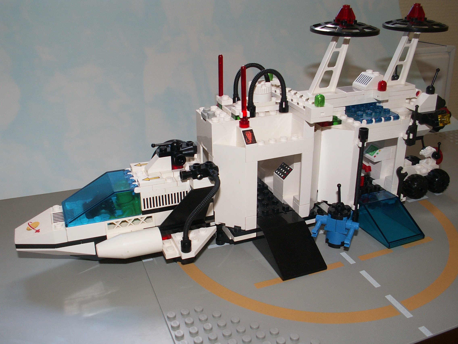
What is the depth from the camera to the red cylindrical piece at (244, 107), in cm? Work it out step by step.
Edge pixels: (244, 65), (244, 128)
Physical size across the line of sight ~ 3.9 cm
Size in pixels = 128 - 65 = 63 px
Focal length ~ 460 px
Distance = focal length * physical size / size in pixels = 460 * 3.9 / 63 = 28.5 cm
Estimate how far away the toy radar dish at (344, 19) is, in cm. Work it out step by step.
Edge pixels: (310, 26), (379, 31)
Physical size across the line of sight ~ 4.7 cm
Size in pixels = sqrt((379 - 310)**2 + (31 - 26)**2) = 69 px
Distance = focal length * physical size / size in pixels = 460 * 4.7 / 69 = 31.3 cm
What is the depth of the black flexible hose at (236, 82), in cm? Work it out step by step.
Edge pixels: (232, 98), (268, 75)
Physical size across the line of sight ~ 2.9 cm
Size in pixels = sqrt((268 - 232)**2 + (98 - 75)**2) = 43 px
Distance = focal length * physical size / size in pixels = 460 * 2.9 / 43 = 31.0 cm
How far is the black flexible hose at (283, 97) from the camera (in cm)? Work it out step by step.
Edge pixels: (276, 70), (250, 117)
Physical size across the line of sight ~ 3.4 cm
Size in pixels = sqrt((276 - 250)**2 + (117 - 70)**2) = 54 px
Distance = focal length * physical size / size in pixels = 460 * 3.4 / 54 = 29.0 cm
